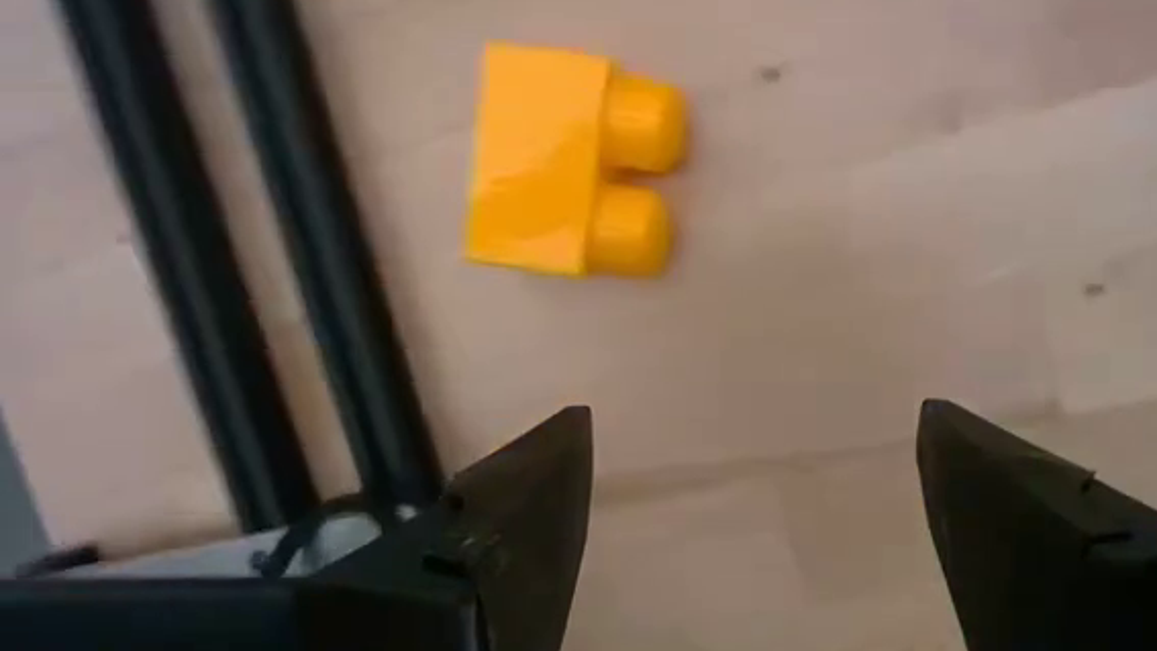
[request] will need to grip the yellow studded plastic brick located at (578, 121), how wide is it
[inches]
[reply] Approximately 2.2 in.
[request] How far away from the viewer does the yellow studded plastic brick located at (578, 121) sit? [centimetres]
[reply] About 18.8 cm from the camera.
